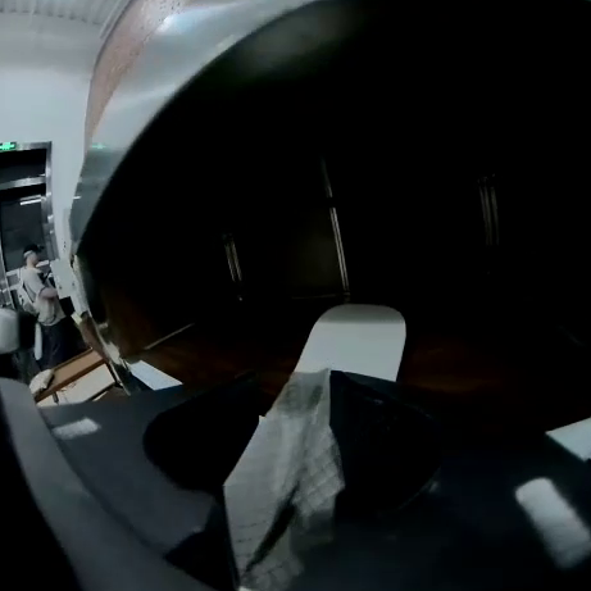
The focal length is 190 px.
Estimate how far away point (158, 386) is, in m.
0.248
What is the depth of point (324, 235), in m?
0.486
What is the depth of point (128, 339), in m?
0.334
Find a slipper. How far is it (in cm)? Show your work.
Location: (355, 333)
Endpoints: (309, 336), (404, 344)
Size in the image = √((404 - 309)² + (344 - 336)²) = 95 px
Physical size ≈ 11.2 cm
Distance = focal length × physical size / size in the image = 190 × 11.2 / 95 = 22.4 cm
